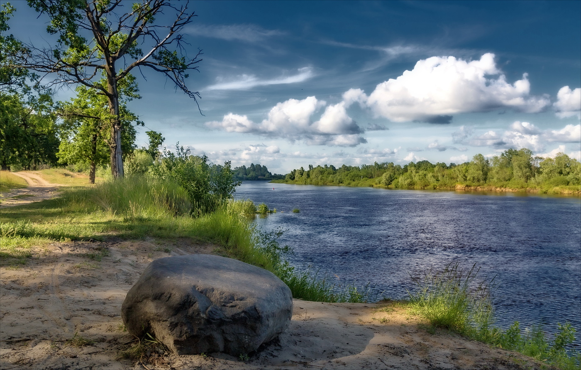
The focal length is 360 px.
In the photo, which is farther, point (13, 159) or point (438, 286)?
point (13, 159)

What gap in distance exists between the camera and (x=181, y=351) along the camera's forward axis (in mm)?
3639

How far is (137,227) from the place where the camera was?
9.87 metres

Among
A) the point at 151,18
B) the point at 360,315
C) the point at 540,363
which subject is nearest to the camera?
the point at 540,363

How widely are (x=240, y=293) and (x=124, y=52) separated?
16254 millimetres

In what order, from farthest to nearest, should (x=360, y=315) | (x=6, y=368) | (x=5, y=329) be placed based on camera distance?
(x=360, y=315) → (x=5, y=329) → (x=6, y=368)

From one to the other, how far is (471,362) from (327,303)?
3.19m

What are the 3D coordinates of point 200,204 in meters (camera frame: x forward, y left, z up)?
(13.70, 3.42, -0.75)

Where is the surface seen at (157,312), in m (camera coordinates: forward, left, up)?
(3.60, 1.33, -1.27)

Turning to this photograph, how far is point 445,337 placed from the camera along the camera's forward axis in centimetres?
537

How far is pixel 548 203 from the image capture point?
4403 cm

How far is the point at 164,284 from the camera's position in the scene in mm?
3668

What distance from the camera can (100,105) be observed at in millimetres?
28453

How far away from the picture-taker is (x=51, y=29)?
14.9 meters

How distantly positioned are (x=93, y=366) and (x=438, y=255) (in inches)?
655

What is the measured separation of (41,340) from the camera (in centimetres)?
363

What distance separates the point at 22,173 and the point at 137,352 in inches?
1983

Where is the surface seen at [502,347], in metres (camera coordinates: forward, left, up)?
(5.89, -3.47, -2.65)

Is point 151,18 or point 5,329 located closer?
point 5,329

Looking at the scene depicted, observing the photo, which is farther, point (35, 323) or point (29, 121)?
point (29, 121)

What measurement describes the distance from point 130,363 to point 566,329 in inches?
332

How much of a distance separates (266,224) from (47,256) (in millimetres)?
19129

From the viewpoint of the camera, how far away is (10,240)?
7281mm
